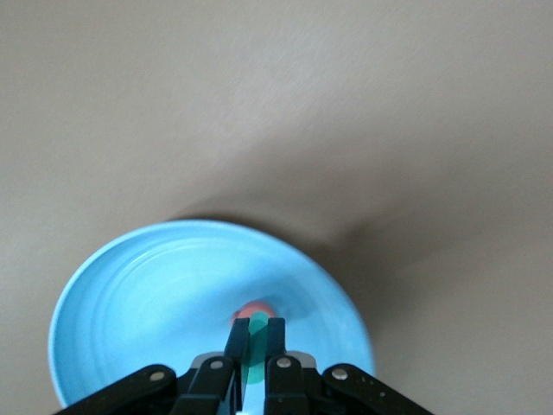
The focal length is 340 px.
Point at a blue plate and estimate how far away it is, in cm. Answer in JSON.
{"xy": [156, 297], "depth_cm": 21.0}
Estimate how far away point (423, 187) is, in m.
0.19
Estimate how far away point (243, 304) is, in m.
0.21
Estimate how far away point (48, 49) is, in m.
0.19
